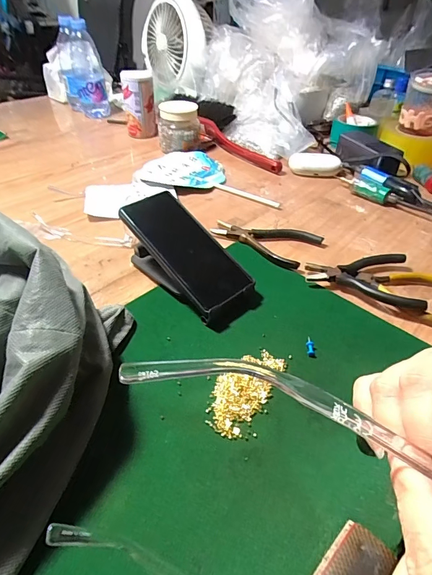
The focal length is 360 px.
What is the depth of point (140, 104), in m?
0.766
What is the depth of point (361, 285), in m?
0.422
